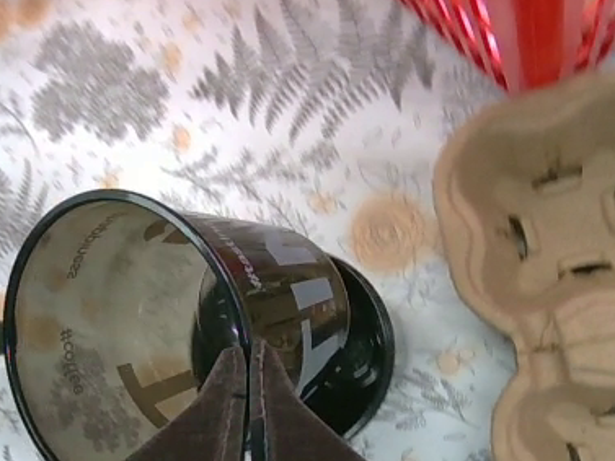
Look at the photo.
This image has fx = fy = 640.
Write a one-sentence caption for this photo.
A gripper reaches toward a see-through brown cup with writing on it, on a surface printed with plants.
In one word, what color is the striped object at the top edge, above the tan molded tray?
Red
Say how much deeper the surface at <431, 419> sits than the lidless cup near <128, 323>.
130 millimetres
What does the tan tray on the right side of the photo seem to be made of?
Molded paper pulp
